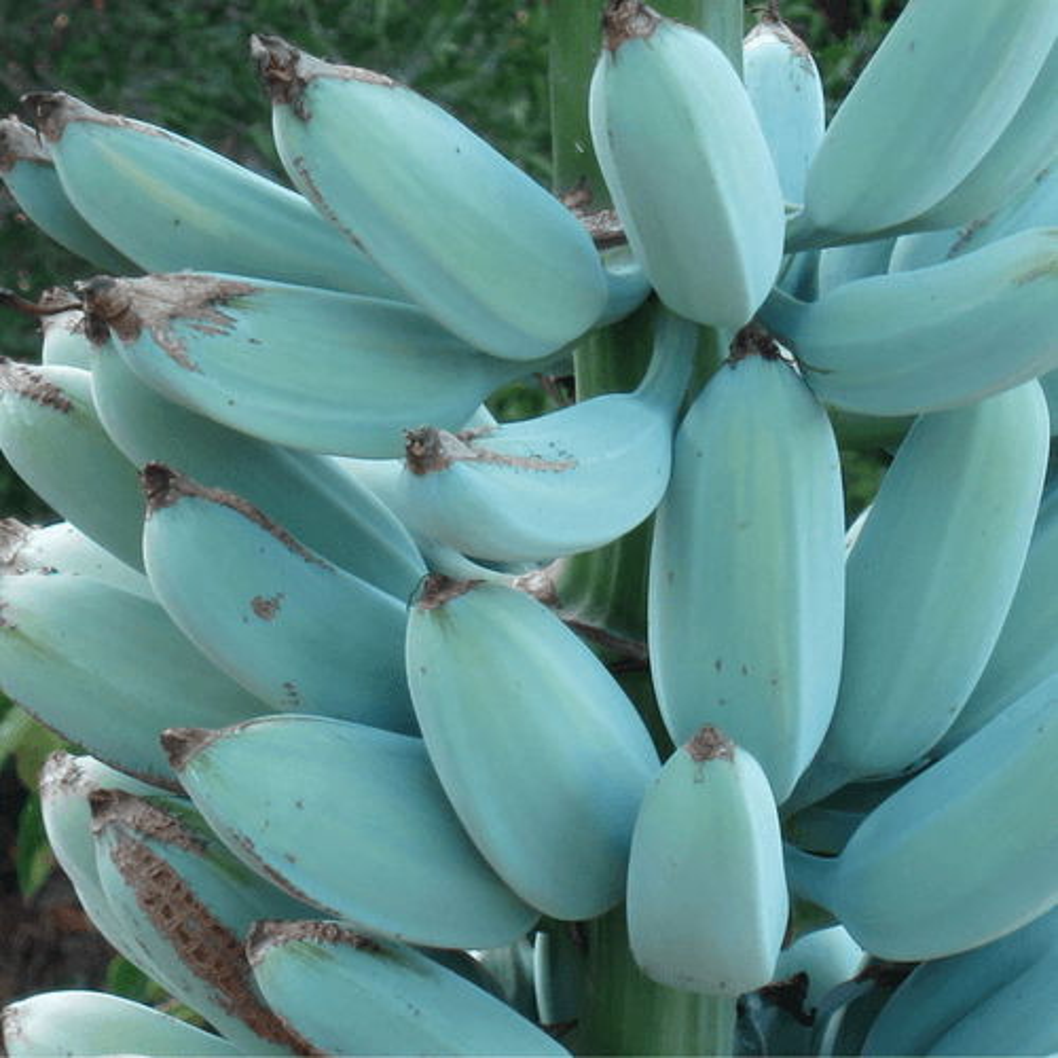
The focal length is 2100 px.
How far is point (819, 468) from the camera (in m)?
0.61
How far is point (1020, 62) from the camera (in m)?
0.60
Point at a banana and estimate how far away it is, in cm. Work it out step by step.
Position in the image: (293, 358)
Edge pixels: (89, 320), (538, 367)
Size in the image = √((538 − 89)² + (367 − 320)²) = 451 px
Actual size ≈ 13.0 cm
Distance = focal length × actual size / size in the image = 2100 × 13.0 / 451 = 60.5 cm
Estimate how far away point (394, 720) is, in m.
0.67
